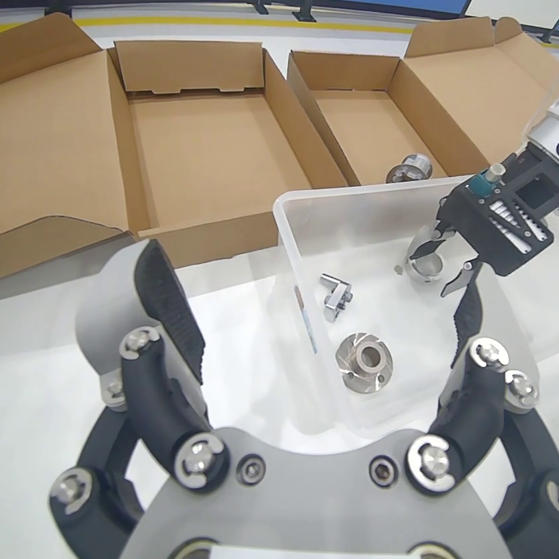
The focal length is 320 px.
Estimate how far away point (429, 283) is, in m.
0.380
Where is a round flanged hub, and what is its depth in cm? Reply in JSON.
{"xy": [364, 362], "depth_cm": 30.4}
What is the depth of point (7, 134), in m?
0.326
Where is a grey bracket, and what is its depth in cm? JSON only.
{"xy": [334, 297], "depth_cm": 33.4}
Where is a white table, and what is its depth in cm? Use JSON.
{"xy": [4, 395], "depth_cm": 24.6}
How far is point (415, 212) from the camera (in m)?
0.375
